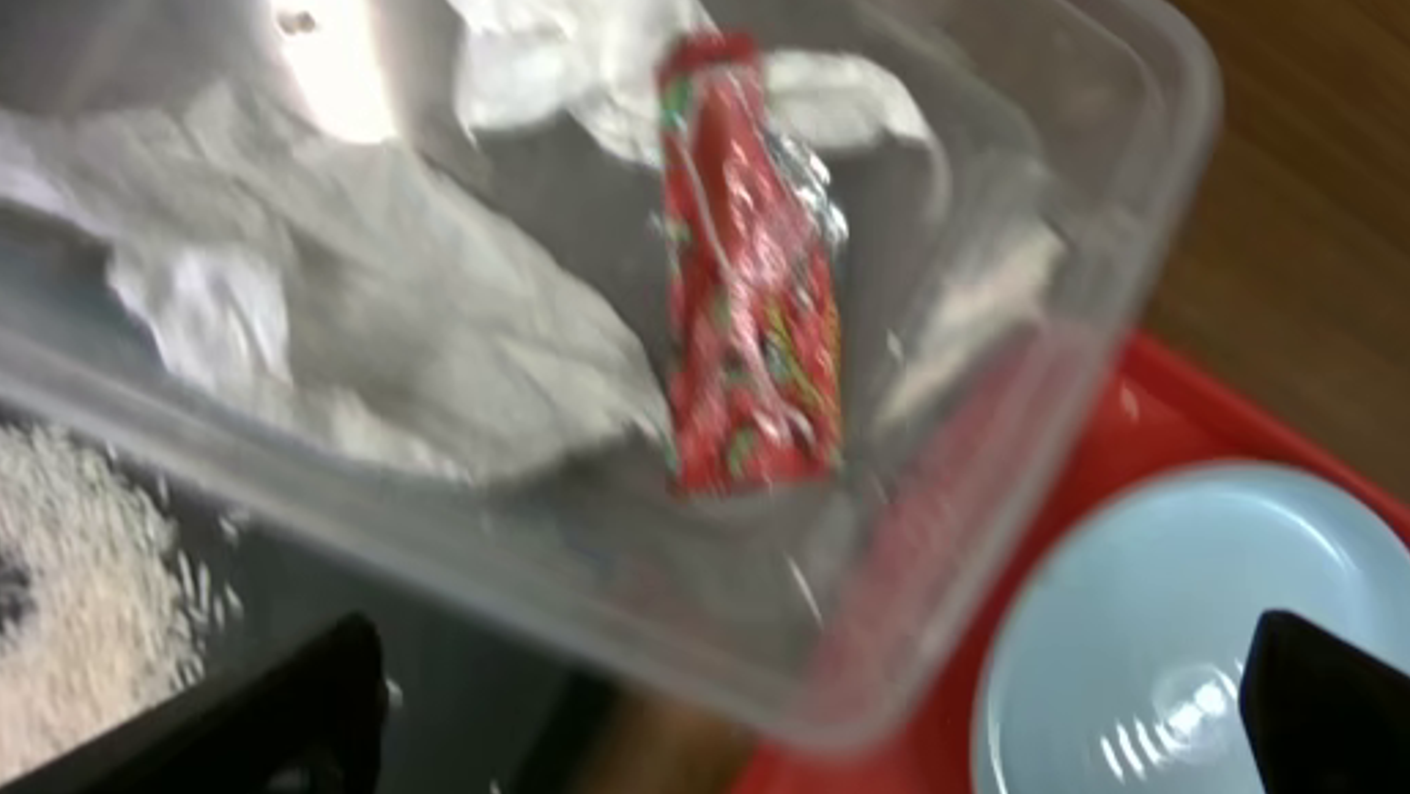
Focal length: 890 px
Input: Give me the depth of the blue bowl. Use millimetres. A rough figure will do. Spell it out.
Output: three hundred seventeen millimetres
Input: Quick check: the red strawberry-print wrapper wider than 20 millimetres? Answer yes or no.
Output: yes
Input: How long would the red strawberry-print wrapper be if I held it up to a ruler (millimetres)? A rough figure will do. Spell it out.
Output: one hundred thirty-six millimetres
